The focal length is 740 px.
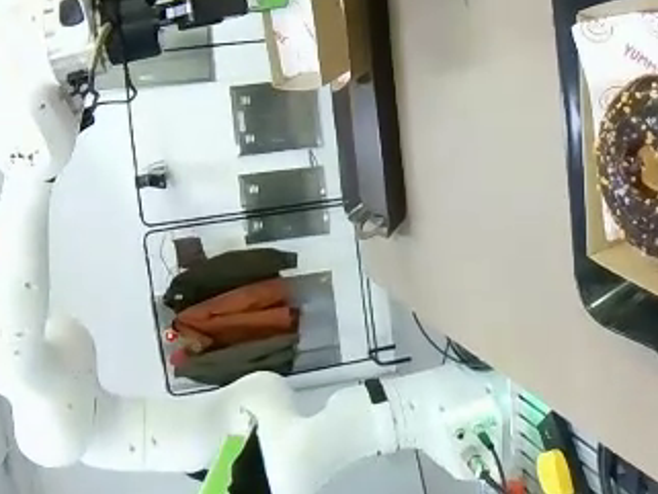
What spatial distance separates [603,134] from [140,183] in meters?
4.231

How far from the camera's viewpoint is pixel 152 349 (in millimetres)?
4479

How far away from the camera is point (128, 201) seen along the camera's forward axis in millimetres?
4378

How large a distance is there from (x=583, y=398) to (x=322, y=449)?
585 millimetres

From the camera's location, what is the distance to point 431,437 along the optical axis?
3.492ft

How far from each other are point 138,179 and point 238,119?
70.2cm

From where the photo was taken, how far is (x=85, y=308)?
4387 mm

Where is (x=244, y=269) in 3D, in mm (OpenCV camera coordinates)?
(-506, 134, 4439)

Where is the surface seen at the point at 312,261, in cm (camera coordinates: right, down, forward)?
(-10.5, 8.9, 462.1)

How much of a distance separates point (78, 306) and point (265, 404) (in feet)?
11.915

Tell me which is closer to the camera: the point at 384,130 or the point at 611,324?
the point at 611,324

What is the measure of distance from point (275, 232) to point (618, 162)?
4.234 meters

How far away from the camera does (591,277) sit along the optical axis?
1.408 ft

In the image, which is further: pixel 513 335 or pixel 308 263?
pixel 308 263

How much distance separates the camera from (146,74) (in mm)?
4340

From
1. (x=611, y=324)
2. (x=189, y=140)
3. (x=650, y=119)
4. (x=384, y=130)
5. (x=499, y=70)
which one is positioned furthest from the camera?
(x=189, y=140)

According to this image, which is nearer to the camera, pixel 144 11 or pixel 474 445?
pixel 144 11

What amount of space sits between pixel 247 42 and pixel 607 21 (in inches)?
168.54

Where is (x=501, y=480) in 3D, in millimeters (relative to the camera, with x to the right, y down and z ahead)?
(244, 344, 1033)

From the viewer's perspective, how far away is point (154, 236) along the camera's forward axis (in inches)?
174.34

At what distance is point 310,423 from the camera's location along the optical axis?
105.0 centimetres

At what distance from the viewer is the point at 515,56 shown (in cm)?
54.6

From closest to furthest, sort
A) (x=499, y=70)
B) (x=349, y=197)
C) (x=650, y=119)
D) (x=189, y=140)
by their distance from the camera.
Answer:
(x=650, y=119)
(x=499, y=70)
(x=349, y=197)
(x=189, y=140)
